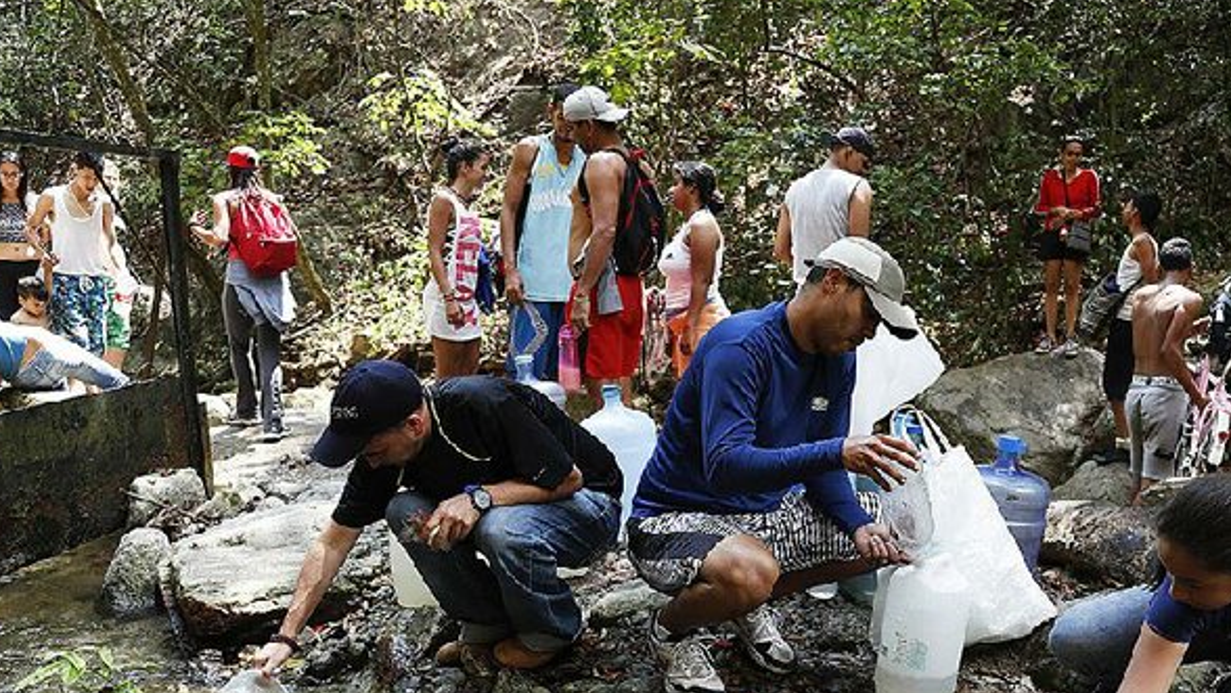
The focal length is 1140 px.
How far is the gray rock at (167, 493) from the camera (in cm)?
577.0
